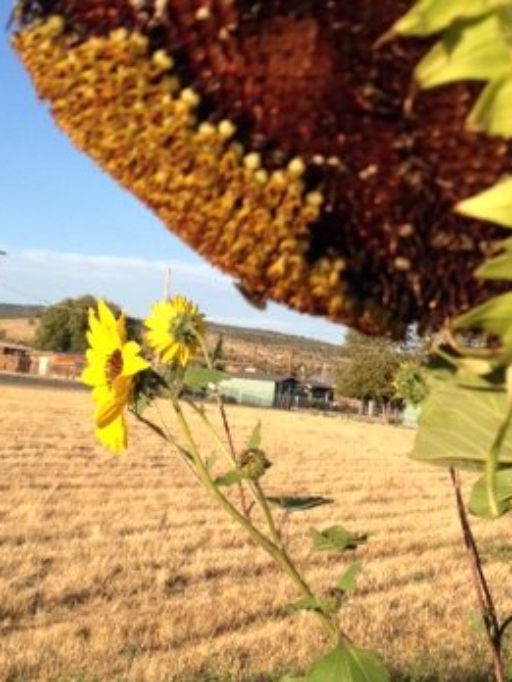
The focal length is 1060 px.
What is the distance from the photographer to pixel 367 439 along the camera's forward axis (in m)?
48.7

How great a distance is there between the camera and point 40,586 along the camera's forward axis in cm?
1372

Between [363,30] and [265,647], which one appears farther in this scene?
[265,647]

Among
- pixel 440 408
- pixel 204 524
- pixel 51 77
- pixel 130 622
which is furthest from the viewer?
pixel 204 524

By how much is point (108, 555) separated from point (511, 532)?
1182 cm

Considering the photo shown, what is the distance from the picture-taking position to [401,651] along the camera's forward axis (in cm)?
1200

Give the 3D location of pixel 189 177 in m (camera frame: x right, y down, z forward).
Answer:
(-0.06, -0.14, 0.92)

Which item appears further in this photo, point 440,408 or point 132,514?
point 132,514

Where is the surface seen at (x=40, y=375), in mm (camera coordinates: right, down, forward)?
(-15235, 2378, 76607)

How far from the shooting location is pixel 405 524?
76.8 ft

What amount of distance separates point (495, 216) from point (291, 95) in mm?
202

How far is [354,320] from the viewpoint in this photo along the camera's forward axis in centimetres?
98

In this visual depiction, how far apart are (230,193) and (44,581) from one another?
13.9 meters

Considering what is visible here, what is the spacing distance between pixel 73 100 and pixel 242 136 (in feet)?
0.55

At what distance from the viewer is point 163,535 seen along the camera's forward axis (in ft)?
60.2

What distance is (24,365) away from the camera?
80.5m

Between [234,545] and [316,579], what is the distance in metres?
2.82

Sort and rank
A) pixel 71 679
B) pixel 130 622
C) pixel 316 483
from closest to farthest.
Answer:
pixel 71 679
pixel 130 622
pixel 316 483

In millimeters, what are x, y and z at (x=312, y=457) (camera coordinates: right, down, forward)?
(1964, 3974, 36317)

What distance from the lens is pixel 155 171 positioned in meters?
0.94

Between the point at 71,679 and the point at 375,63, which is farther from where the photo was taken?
the point at 71,679

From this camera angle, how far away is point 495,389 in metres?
0.98

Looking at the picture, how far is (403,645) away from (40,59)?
12.2 metres
